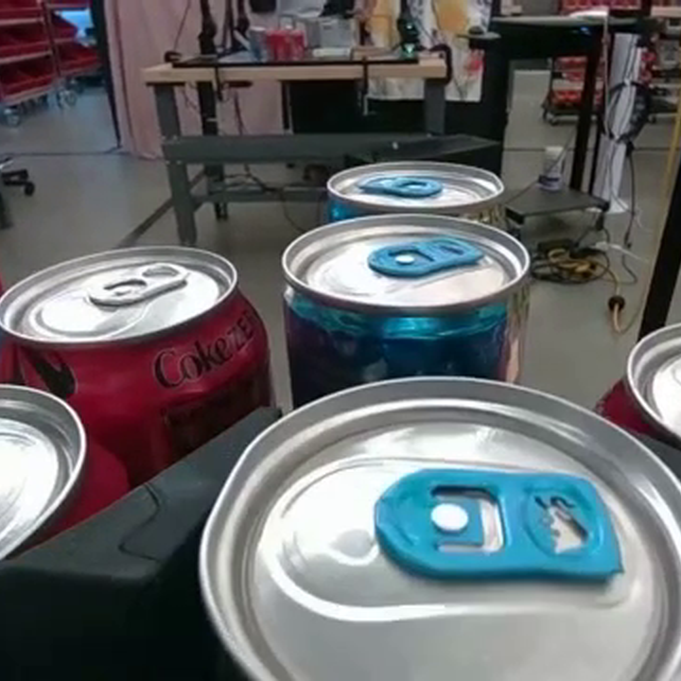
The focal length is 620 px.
[request] If y counts upward from the bottom of the image, does min(y of the shelved blue-topped can @ (x=407, y=282), y of the silver can @ (x=456, y=538)) equal the y of the shelved blue-topped can @ (x=407, y=282)?
[A] no
[B] yes
[reply] A
[request] If you slide a sheet of paper up over the printed photo from its bottom edge, which of the silver can @ (x=456, y=538) or the silver-and-blue can @ (x=424, y=188) gets hidden first?
[A] the silver-and-blue can
[B] the silver can
[reply] B
